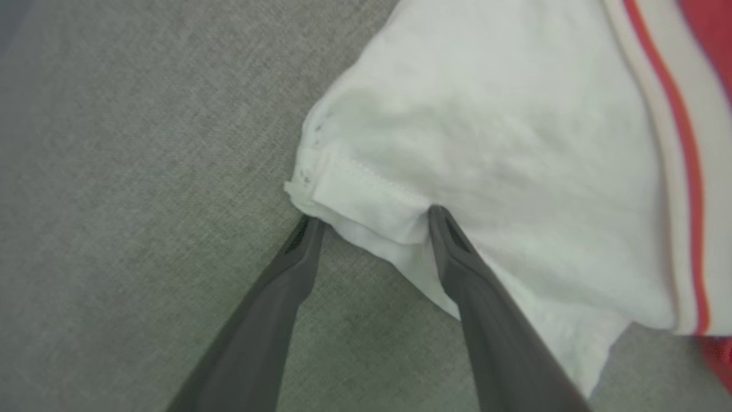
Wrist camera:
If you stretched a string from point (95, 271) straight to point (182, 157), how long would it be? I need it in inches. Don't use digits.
two inches
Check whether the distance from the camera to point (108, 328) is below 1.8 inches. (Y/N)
N
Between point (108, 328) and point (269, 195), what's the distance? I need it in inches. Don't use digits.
three inches
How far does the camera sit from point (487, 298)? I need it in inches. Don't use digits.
three inches
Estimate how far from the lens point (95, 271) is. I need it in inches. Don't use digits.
three inches
